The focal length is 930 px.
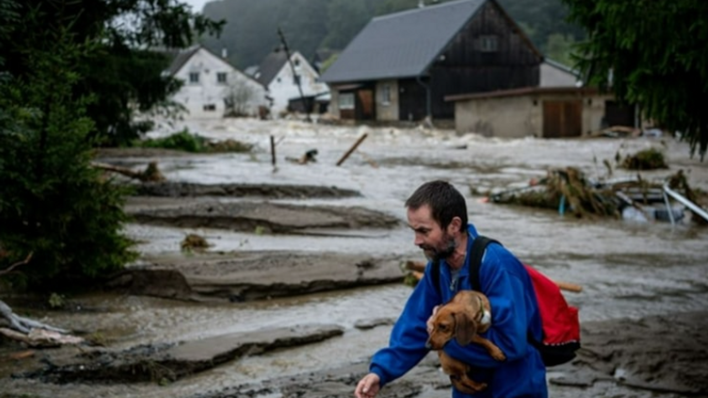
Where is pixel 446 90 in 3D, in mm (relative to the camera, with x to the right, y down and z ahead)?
(6070, -7127, 61250)

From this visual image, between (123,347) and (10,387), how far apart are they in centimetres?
141

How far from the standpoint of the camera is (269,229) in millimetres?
14844

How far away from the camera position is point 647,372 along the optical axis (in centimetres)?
690

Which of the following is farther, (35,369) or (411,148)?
(411,148)

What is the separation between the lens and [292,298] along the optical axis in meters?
9.95

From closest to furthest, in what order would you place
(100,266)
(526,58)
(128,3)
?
(100,266), (128,3), (526,58)

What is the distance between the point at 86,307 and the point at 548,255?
6.87 metres

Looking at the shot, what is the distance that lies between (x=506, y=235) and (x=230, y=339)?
859 centimetres

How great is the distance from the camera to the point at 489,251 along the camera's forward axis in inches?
143

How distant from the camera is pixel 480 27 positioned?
63.3 meters

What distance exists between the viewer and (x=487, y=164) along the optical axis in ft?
103

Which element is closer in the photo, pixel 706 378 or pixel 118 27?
pixel 706 378

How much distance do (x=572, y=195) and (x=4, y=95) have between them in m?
13.0

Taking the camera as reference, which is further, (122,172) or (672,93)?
(122,172)

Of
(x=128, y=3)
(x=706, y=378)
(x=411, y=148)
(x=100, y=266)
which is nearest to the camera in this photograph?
(x=706, y=378)

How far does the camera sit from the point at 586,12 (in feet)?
32.8

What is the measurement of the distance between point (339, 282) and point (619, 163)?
832 inches

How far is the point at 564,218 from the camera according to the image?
1784 centimetres

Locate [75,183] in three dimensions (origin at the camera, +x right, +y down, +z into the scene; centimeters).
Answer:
(-273, -15, 912)

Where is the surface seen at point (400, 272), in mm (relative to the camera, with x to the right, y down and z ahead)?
(549, 860, 10906)

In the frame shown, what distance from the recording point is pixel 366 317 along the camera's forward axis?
8930mm

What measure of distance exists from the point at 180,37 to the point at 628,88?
10144 millimetres
